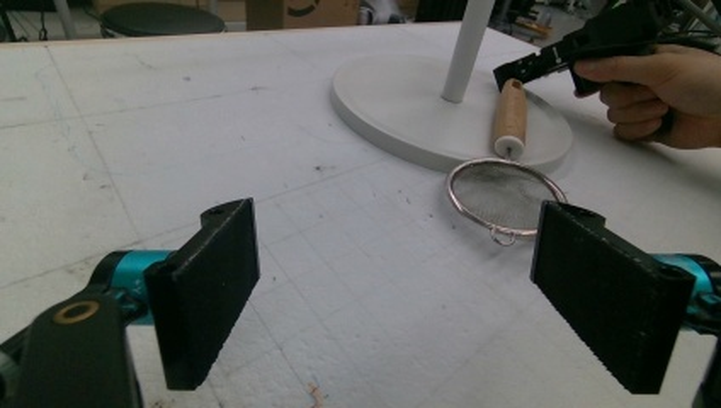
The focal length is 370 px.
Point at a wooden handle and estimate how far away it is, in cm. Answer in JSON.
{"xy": [509, 123], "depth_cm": 27.2}
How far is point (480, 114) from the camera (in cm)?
31.3
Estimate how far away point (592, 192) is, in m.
0.27
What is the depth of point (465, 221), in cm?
21.5
